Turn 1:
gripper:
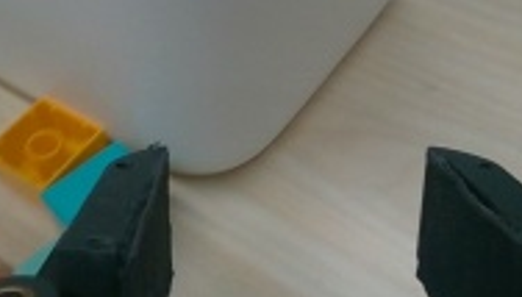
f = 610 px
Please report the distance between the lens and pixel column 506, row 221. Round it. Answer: Seen from the camera, pixel column 506, row 221 lies at a depth of 8 centimetres.
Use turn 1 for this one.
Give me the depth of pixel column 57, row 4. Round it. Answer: The image puts pixel column 57, row 4 at a depth of 17 centimetres.
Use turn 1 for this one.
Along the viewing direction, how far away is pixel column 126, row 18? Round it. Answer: In camera coordinates, pixel column 126, row 18 has a depth of 16 centimetres.
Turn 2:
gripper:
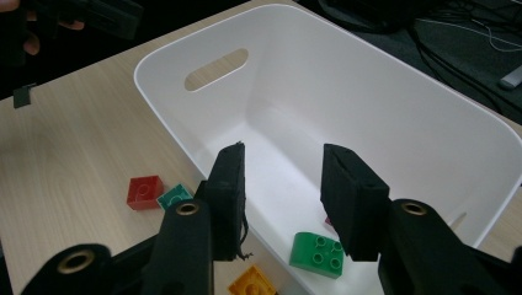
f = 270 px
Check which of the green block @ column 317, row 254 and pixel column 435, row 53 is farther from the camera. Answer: Of the green block @ column 317, row 254 and pixel column 435, row 53, the more remote from the camera is pixel column 435, row 53.
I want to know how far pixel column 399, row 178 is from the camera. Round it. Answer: The camera sees pixel column 399, row 178 at a depth of 28 centimetres.
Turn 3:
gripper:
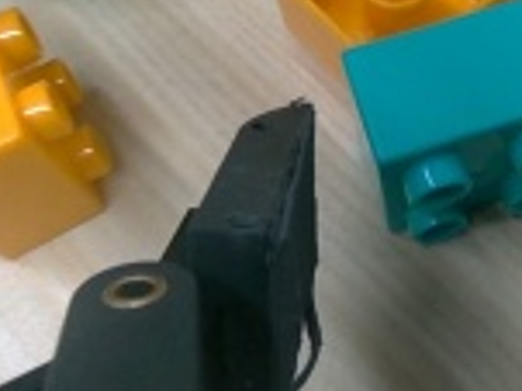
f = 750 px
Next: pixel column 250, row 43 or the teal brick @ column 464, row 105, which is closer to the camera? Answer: When pixel column 250, row 43 and the teal brick @ column 464, row 105 are compared by distance to the camera, the closer is the teal brick @ column 464, row 105.
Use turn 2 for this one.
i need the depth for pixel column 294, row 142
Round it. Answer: The distance from the camera to pixel column 294, row 142 is 35 centimetres.
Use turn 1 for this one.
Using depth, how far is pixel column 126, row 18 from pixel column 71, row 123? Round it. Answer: The vector from pixel column 126, row 18 to pixel column 71, row 123 has a length of 7 centimetres.
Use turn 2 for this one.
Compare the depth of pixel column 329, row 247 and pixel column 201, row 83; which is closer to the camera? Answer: Comparing pixel column 329, row 247 and pixel column 201, row 83, the smaller distance from the camera belongs to pixel column 329, row 247.
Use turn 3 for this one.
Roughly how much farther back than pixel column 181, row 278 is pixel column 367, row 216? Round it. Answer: Pixel column 367, row 216 is more remote from the camera than pixel column 181, row 278 by 6 centimetres.
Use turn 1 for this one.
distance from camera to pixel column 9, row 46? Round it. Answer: The depth of pixel column 9, row 46 is 22 centimetres.
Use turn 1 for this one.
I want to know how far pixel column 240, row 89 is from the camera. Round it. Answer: The depth of pixel column 240, row 89 is 19 centimetres.
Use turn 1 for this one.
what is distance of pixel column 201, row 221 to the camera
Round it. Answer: Pixel column 201, row 221 has a depth from the camera of 22 centimetres.
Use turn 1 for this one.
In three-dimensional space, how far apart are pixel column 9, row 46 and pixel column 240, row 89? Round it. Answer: Pixel column 9, row 46 and pixel column 240, row 89 sit about 9 centimetres from each other.
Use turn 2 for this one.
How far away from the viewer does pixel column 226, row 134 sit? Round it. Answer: From the lens, pixel column 226, row 134 is about 35 centimetres away.
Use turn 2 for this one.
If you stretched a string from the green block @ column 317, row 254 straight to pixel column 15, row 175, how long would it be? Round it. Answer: Straight-line distance, the green block @ column 317, row 254 to pixel column 15, row 175: 37 centimetres.
